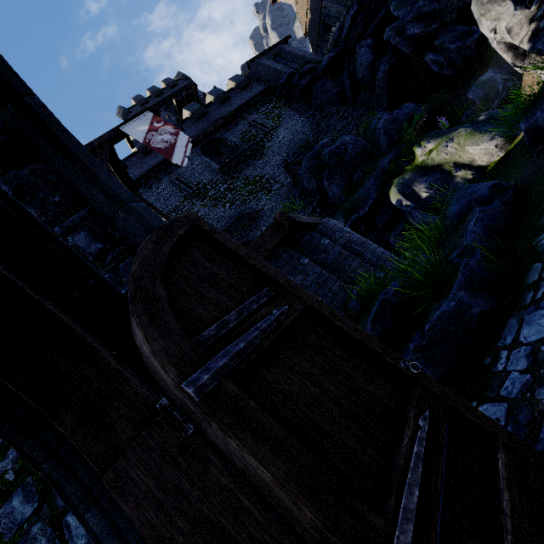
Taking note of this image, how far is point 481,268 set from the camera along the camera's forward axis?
3.72 metres

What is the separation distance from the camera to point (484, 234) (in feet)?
14.0

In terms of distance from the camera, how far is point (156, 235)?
7.75 feet

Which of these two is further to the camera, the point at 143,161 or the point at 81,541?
the point at 143,161

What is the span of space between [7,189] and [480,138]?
12286 millimetres

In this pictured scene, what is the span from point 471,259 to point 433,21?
22.4 meters

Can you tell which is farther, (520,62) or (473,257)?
(520,62)

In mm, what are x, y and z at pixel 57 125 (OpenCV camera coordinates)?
(-2640, -1804, 3346)

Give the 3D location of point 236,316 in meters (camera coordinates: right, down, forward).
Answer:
(-0.26, 0.33, 2.02)

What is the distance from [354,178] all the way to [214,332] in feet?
53.4

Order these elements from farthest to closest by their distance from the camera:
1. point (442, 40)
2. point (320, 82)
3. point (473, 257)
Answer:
point (320, 82) → point (442, 40) → point (473, 257)

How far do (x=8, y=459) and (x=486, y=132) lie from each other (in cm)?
1314

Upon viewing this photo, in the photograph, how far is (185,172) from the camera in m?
22.0

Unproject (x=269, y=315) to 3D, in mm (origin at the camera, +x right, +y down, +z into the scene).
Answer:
(-16, 328, 2037)

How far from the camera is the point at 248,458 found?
4.23ft

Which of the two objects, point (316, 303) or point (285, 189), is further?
point (285, 189)

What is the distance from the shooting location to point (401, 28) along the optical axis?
62.1 ft

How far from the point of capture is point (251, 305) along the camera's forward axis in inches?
84.7

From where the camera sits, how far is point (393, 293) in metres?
4.19

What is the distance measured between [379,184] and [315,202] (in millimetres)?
5812

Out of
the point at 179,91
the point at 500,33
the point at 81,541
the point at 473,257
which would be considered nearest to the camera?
the point at 81,541

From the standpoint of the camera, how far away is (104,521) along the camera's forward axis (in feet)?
4.92

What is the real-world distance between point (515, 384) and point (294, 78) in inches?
1200
